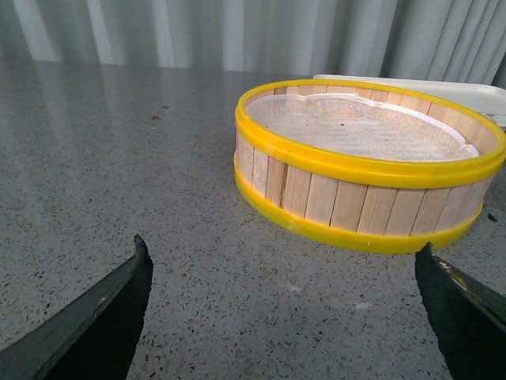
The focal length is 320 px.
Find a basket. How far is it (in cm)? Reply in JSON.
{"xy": [345, 201], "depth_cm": 20.2}
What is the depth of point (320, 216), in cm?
21.4
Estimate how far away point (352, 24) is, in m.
0.68
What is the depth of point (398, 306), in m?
0.18
